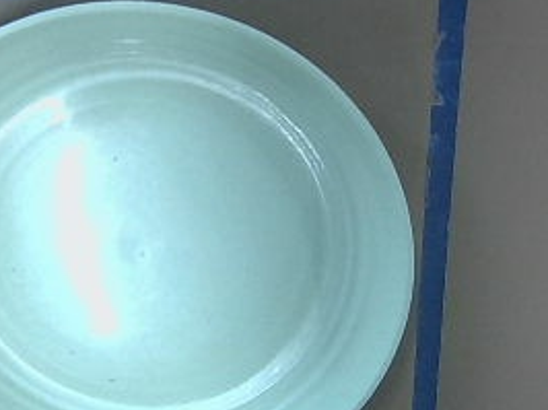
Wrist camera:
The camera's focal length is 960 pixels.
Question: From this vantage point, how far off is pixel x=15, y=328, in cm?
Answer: Close to 36.6cm.

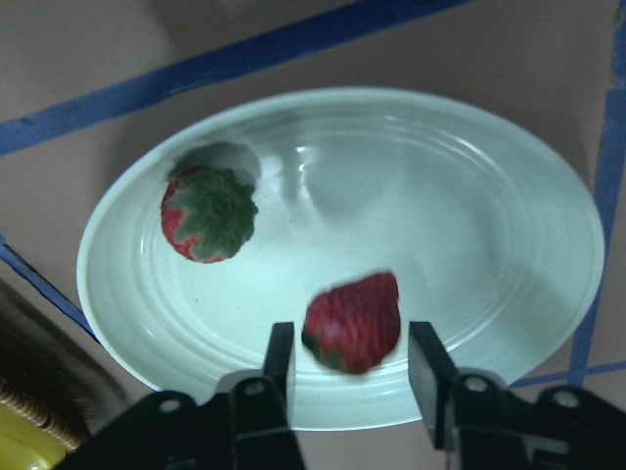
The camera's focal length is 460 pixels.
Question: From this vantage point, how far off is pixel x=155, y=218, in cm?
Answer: Close to 16.3cm.

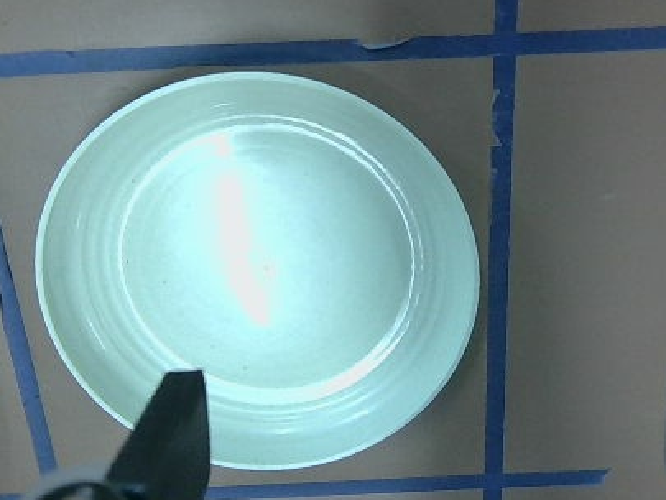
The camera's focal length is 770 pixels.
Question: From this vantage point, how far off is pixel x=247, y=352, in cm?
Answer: Close to 38.5cm.

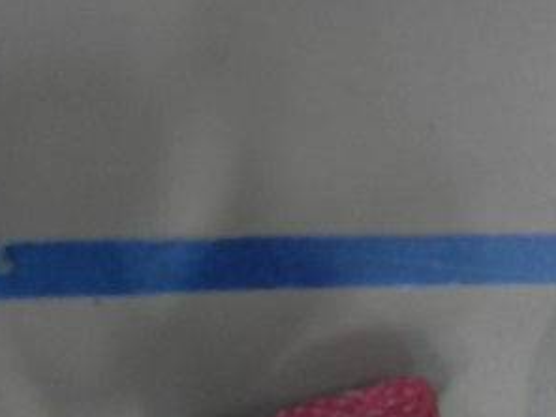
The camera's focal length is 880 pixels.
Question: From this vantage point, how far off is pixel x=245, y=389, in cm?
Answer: Close to 14.1cm.

